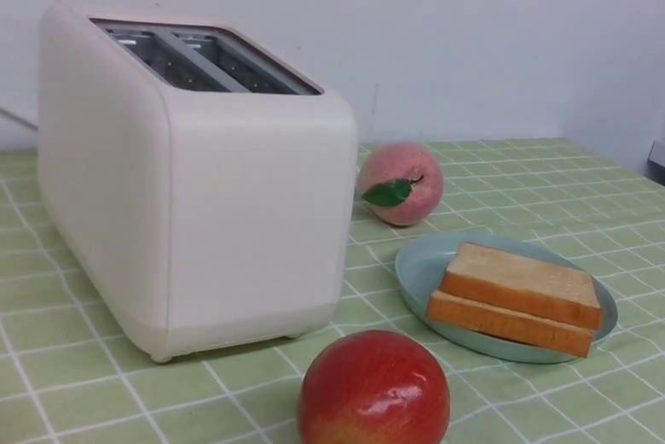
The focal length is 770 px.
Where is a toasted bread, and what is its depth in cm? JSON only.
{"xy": [499, 278], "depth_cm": 56.0}
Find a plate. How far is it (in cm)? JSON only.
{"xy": [423, 259], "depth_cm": 66.2}
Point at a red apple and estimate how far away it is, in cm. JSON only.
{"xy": [373, 411], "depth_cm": 37.8}
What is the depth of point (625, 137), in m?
1.24
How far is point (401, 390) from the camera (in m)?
0.39
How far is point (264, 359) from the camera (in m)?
0.50
